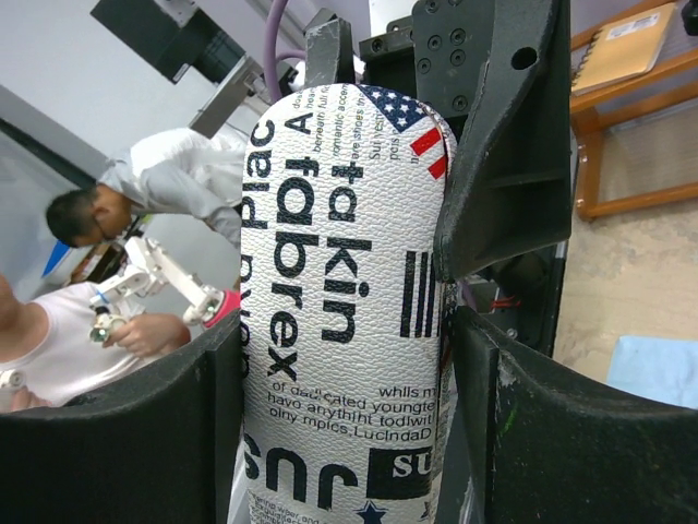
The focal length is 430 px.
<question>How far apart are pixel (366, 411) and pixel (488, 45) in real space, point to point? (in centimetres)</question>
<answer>14.4cm</answer>
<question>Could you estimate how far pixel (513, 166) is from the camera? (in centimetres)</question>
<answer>13.8cm</answer>
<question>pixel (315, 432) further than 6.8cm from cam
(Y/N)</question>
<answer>Y</answer>
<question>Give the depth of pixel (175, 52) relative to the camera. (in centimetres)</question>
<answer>127.0cm</answer>
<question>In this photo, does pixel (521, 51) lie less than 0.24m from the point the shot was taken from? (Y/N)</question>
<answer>Y</answer>
